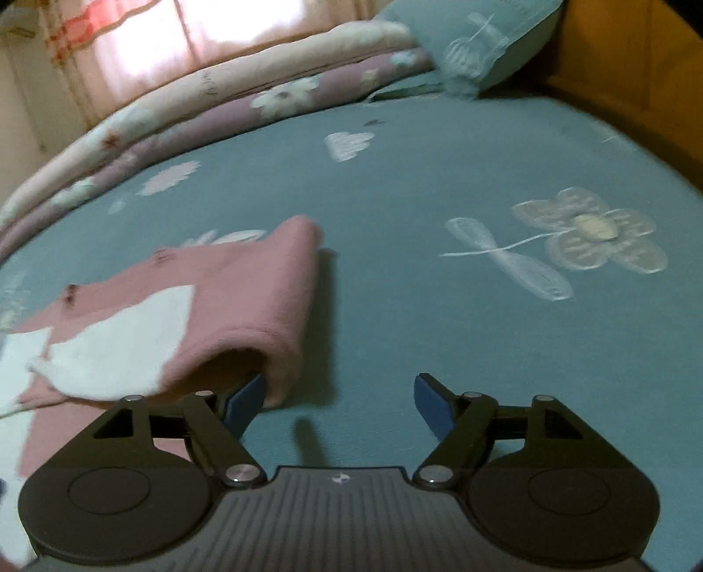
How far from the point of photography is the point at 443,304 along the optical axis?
204 millimetres

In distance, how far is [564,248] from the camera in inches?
8.49

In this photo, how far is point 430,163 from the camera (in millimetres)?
353

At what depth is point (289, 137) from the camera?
0.549 m

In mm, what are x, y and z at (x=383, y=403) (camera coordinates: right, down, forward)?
(23, 52, 166)

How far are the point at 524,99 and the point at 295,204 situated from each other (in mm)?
579

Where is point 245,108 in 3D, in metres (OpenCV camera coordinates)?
(-0.223, -0.457, 0.652)

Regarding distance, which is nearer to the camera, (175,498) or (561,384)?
(175,498)

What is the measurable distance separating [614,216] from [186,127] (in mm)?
855

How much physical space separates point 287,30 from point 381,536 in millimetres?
2329

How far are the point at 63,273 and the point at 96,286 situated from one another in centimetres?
18.2

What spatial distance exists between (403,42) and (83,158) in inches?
35.81

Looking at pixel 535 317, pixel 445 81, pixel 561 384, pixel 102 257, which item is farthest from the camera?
pixel 445 81

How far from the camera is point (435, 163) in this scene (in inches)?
13.73

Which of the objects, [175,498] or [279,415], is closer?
[175,498]

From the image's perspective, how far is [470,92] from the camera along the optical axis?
56.0 cm

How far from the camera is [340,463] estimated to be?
0.147 meters

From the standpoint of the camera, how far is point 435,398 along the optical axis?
0.110m

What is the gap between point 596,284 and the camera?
7.27 inches

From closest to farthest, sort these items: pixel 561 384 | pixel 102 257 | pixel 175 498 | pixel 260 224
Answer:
pixel 175 498, pixel 561 384, pixel 260 224, pixel 102 257

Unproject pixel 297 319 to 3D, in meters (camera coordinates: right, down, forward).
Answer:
(-0.021, 0.008, 0.162)

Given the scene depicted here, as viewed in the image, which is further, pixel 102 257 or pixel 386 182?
pixel 102 257

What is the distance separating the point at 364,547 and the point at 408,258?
0.716 ft
